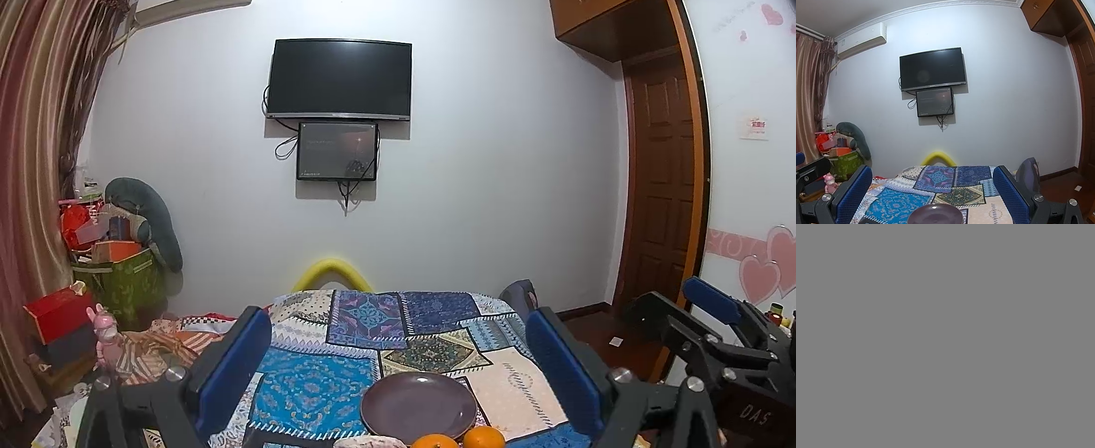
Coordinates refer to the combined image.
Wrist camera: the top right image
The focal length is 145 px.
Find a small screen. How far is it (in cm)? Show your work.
Position in the image: (934, 102)
Endpoints: (916, 103), (952, 100)
Apparent span = sqrt((952 - 916)^2 + (103 - 100)^2) = 36 px
True span ≈ 39.1 cm
Distance from the camera = focal length * true span / apparent span = 145 * 39.1 / 36 = 157.5 cm
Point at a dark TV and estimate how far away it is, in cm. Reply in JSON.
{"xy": [933, 69], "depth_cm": 150.2}
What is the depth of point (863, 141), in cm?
169.4
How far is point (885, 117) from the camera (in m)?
1.73
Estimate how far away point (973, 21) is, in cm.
142.5
